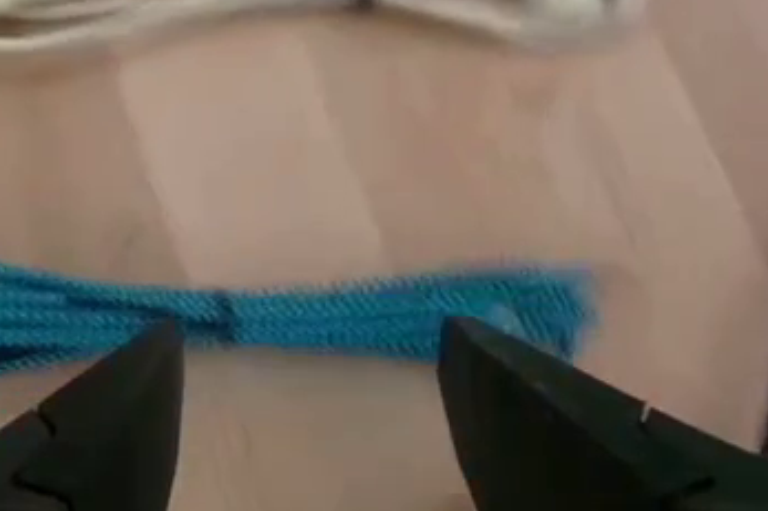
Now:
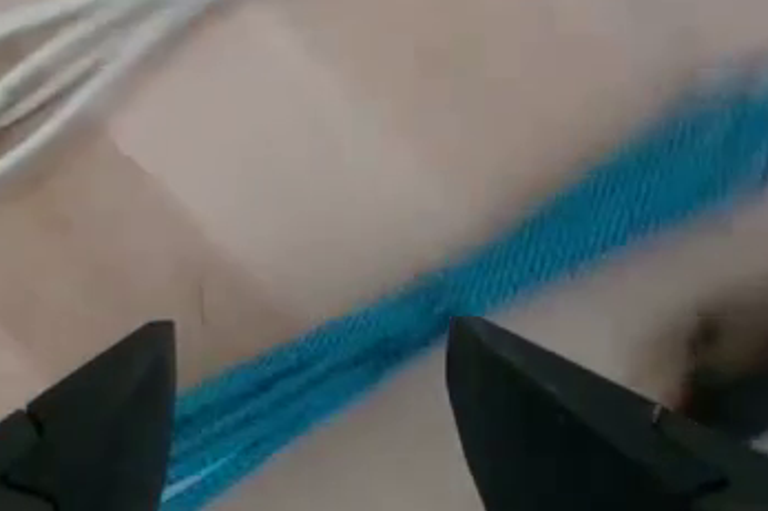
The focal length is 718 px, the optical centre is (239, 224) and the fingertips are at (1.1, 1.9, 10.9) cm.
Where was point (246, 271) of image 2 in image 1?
[180, 239]
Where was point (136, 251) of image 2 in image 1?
[90, 178]
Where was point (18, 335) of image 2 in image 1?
out of view
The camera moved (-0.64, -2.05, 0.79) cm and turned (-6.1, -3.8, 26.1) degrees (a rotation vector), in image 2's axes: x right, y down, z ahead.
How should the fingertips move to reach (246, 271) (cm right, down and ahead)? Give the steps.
Same point in image 1: (180, 239)
Lens distortion: small
With the camera's turn undone = (180, 239) rotated by (6.1, 3.8, -26.1) degrees = (222, 179)
Disparity in y = 179 − 271 = -92 px
Pixels from centre = 179 − 224 = -45 px
Depth = (focal length × move down − pixels from centre × move ahead) / disparity = (718 × (-2.05) − (-45) × 0.79) / (-92) = (-1471.9 − (-35.55)) / (-92) = -1436.35 / (-92) = 15.6 cm
Right of the camera = (x − centre x) × depth / focal length = (246 − 239) × 15.6 / 718 = 0.2 cm
Down from the camera = (y − centre y) × depth / focal length = (271 − 224) × 15.6 / 718 = 1.0 cm
Offset = (right, down, depth) − fingertips = (0.2, 1.0, 15.6) − (1.1, 1.9, 10.9) = (-0.9, -0.9, 4.7) cm
Would closing now pinch that exact spot? no
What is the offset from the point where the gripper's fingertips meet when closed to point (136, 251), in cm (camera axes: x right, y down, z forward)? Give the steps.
Same point in image 1: (90, 178)
Lens distortion: small
With the camera's turn undone = (90, 178) rotated by (6.1, 3.8, -26.1) degrees = (115, 164)
Disparity in y = 164 − 251 = -87 px
Pixels from centre = 164 − 224 = -60 px
Depth = (focal length × move down − pixels from centre × move ahead) / disparity = (718 × (-2.05) − (-60) × 0.79) / (-87) = (-1471.9 − (-47.4)) / (-87) = -1424.5 / (-87) = 16.4 cm
Right of the camera = (x − centre x) × depth / focal length = (136 − 239) × 16.4 / 718 = -2.4 cm
Down from the camera = (y − centre y) × depth / focal length = (251 − 224) × 16.4 / 718 = 0.6 cm
Offset = (right, down, depth) − fingertips = (-2.4, 0.6, 16.4) − (1.1, 1.9, 10.9) = (-3.5, -1.3, 5.5) cm
Would closing now pinch that exact spot? no
